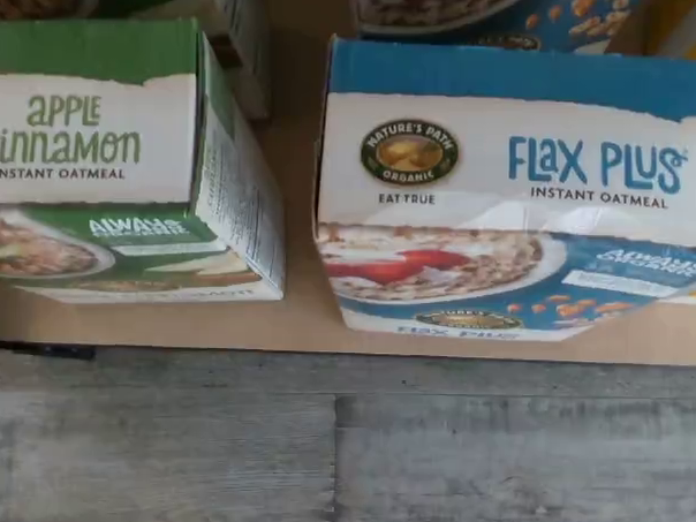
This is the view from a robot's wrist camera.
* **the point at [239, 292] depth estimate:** 36 centimeters
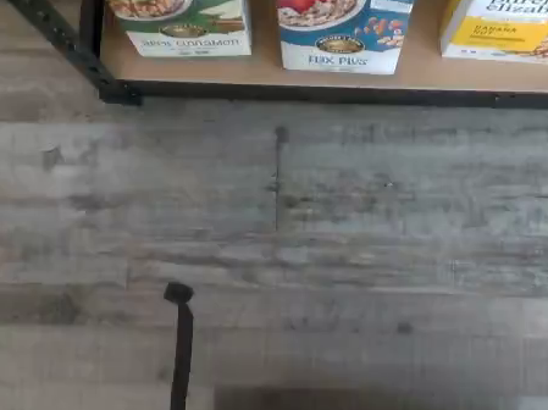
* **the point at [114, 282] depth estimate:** 89 centimeters
